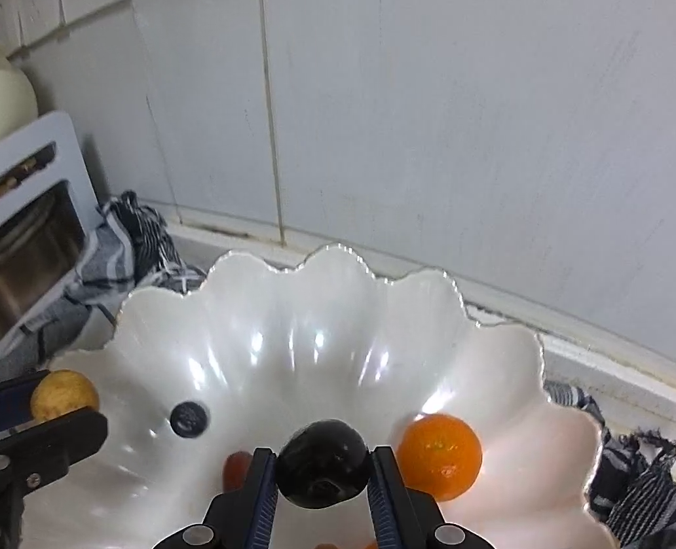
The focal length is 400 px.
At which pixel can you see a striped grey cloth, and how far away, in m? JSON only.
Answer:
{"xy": [651, 509], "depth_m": 0.141}

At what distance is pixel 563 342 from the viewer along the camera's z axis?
227mm

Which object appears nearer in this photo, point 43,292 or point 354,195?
point 354,195

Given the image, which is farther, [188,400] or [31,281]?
[31,281]

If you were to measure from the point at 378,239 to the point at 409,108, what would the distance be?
0.089 meters

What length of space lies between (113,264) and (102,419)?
8.20 inches

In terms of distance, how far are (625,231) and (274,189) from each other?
8.57 inches

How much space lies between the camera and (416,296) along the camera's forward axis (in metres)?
0.233

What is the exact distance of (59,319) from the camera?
265 millimetres

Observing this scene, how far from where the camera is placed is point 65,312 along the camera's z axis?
0.888 ft

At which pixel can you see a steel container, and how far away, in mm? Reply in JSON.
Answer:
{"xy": [2, 247], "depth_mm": 244}

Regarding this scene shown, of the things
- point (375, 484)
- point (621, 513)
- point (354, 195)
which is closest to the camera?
point (375, 484)

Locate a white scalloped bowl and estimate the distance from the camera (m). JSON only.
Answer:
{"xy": [291, 319], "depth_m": 0.239}

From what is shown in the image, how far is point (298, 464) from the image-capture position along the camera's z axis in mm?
105

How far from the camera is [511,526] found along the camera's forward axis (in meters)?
0.156

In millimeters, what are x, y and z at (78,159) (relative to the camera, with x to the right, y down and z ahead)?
(-217, -109, 284)

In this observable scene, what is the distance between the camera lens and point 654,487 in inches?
5.95

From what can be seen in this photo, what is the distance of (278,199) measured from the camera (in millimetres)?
272

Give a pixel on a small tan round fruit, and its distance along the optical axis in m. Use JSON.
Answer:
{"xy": [63, 394], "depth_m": 0.112}

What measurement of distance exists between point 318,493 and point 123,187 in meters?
0.338

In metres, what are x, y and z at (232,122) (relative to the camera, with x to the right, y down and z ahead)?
(-0.068, -0.103, 0.248)

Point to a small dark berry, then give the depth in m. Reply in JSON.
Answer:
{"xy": [189, 417], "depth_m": 0.207}
